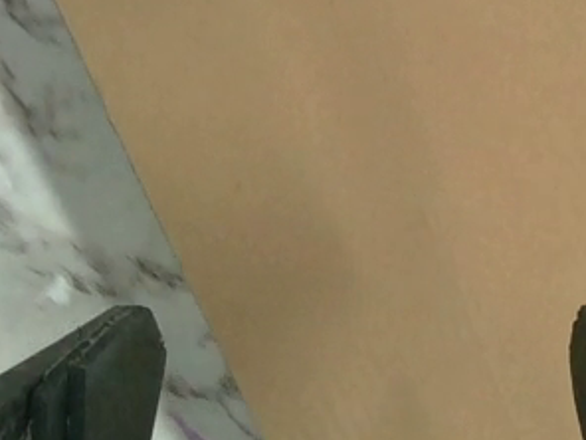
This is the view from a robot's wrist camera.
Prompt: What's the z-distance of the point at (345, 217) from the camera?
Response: 21.5 centimeters.

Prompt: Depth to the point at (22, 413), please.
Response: 10.1 centimeters.

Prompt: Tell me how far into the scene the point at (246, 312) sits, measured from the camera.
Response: 20.4 centimeters.

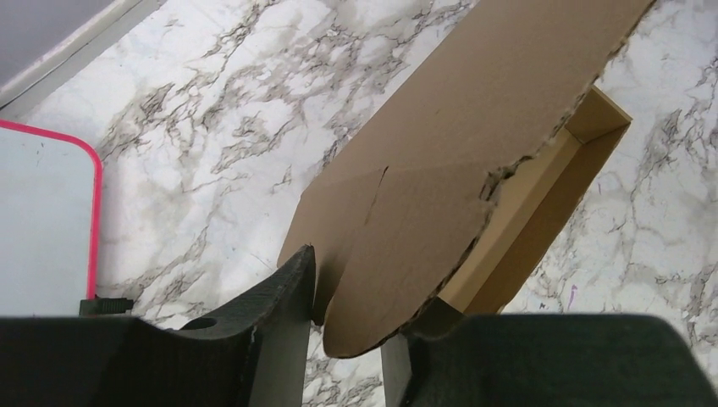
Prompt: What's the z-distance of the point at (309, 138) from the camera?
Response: 36.6 centimeters.

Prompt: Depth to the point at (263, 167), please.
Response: 35.5 centimeters.

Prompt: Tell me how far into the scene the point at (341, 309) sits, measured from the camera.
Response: 10.5 centimeters.

